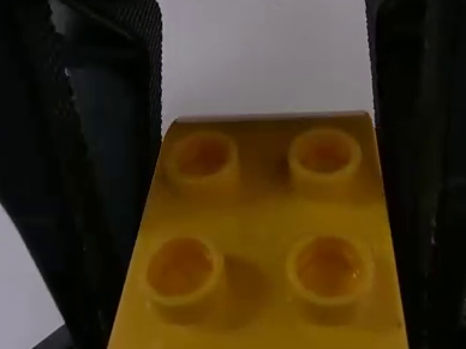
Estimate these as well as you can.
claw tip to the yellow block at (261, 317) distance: 44 millimetres
